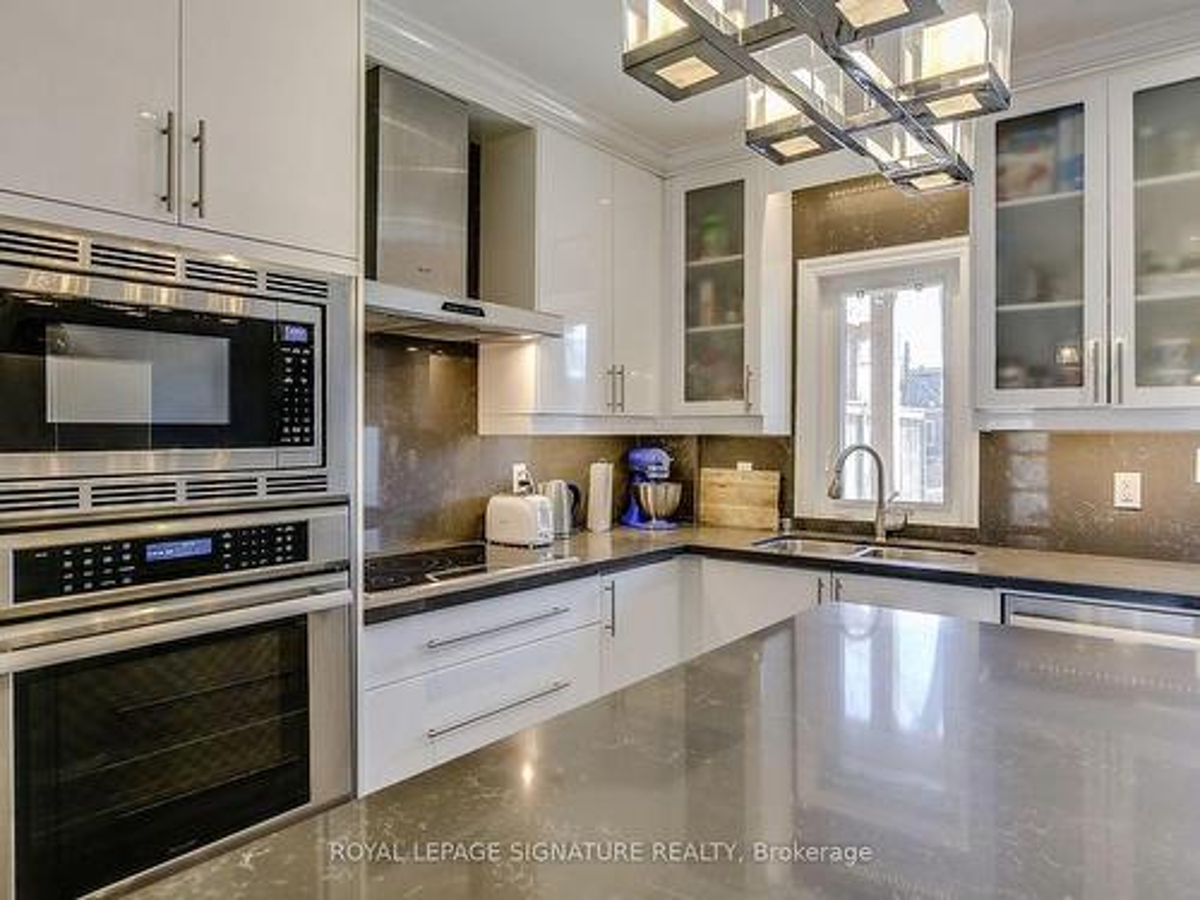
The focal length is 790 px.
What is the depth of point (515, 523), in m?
2.734
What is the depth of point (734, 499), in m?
3.393
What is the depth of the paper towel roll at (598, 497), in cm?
323.2
